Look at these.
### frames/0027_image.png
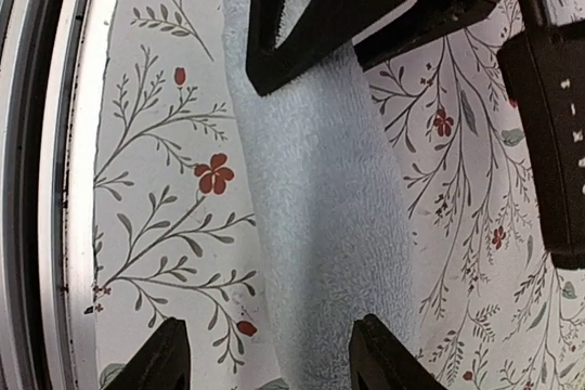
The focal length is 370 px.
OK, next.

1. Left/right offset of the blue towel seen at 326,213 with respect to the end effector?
1.9 cm to the right
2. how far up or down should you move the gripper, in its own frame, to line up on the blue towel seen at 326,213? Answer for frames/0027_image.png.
1.7 cm up
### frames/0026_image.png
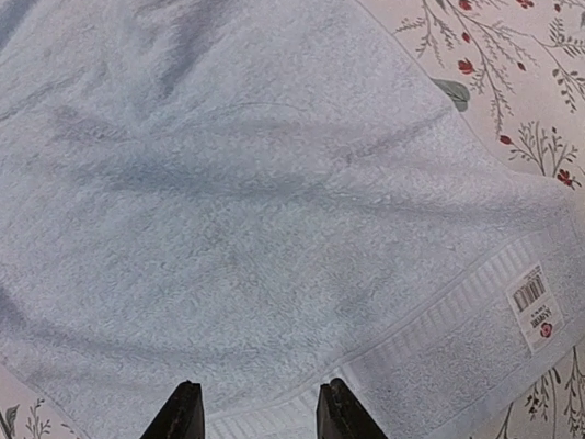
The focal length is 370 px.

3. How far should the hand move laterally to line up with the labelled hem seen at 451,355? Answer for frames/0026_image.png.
10.5 cm to the right
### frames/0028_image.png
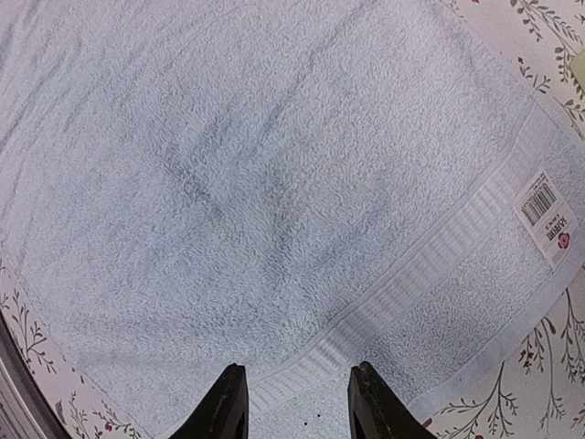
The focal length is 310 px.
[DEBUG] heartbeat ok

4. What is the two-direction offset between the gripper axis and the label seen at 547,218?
13.7 cm to the right; 3.1 cm up
